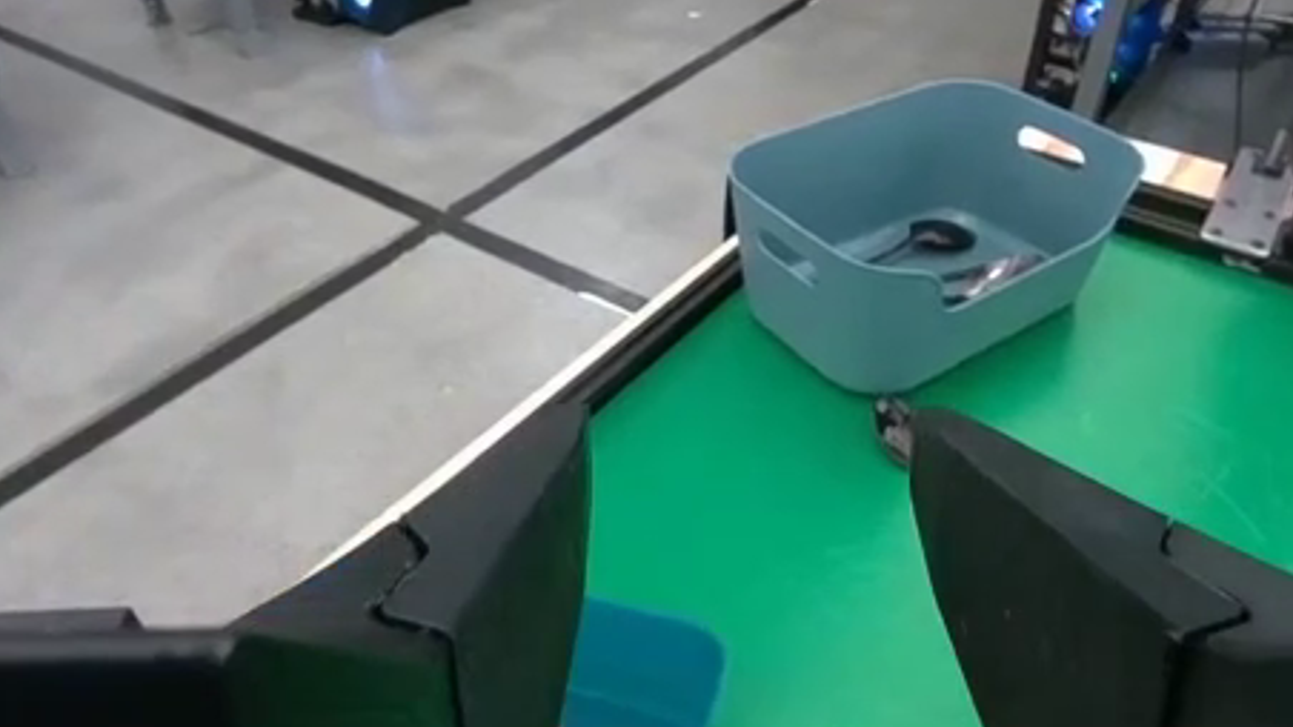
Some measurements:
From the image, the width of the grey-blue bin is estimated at 29 centimetres.
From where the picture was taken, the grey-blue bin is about 75 centimetres away.
